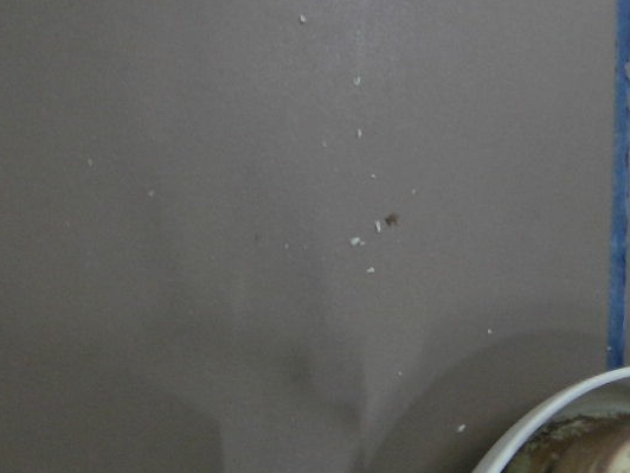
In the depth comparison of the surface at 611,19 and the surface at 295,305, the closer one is the surface at 295,305.
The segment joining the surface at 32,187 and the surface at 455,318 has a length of 145 millimeters.
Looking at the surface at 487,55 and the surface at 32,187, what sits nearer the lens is the surface at 32,187.
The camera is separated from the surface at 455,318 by 201 millimeters.
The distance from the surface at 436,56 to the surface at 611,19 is 101 millimeters.
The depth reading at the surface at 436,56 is 208 millimeters.
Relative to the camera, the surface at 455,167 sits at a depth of 207 millimeters.
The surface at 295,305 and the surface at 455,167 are 82 millimeters apart.
